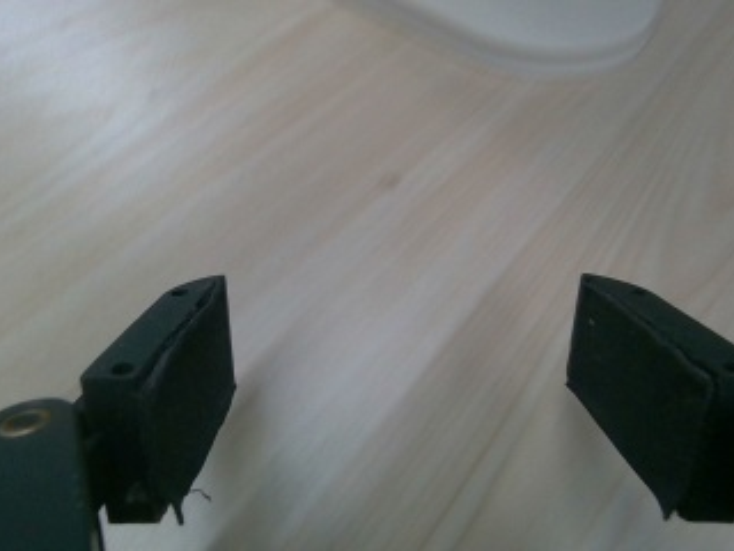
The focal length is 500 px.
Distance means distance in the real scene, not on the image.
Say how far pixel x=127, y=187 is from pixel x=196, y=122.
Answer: 3.3 cm
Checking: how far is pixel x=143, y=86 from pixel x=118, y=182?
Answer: 4.6 cm
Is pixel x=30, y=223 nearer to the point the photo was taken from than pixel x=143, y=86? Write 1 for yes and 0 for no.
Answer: 1
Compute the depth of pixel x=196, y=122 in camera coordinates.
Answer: 16.4 cm
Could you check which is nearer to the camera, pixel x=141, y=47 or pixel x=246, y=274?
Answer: pixel x=246, y=274
